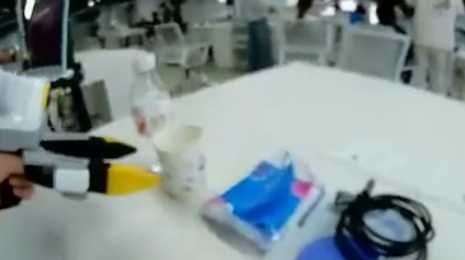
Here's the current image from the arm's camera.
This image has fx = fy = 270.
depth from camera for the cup About 12.1 in.
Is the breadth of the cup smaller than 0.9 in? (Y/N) N.
